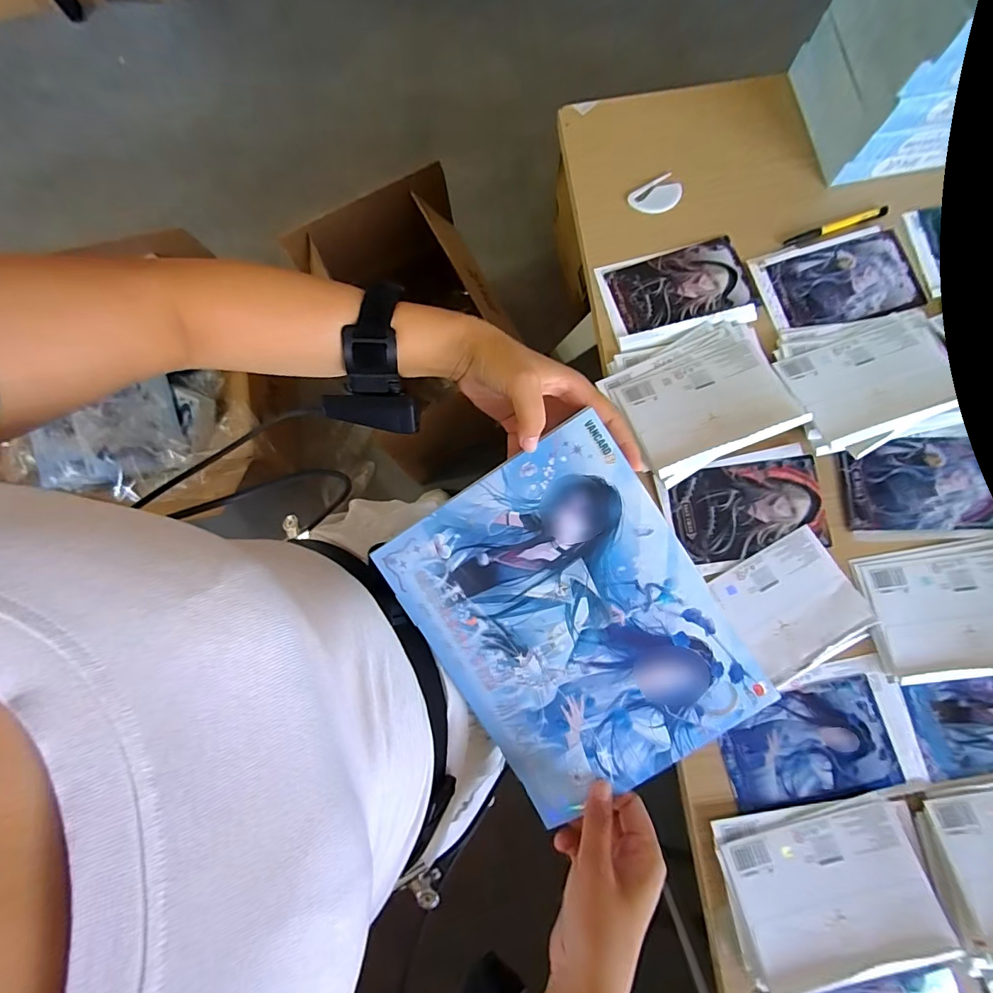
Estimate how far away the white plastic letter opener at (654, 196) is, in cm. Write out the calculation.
Edges: (633, 210), (681, 182)
Actual size ≈ 7.4 cm
Size in pixels = √((681 - 633)² + (210 - 182)²) = 56 px
Focal length ≈ 460 px
Distance = focal length × actual size / size in pixels = 460 × 7.4 / 56 = 60.8 cm
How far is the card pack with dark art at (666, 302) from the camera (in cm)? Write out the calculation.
Edges: (606, 313), (749, 277)
Actual size ≈ 18.9 cm
Size in pixels = √((749 - 606)² + (313 - 277)²) = 147 px
Distance = focal length × actual size / size in pixels = 460 × 18.9 / 147 = 59.1 cm
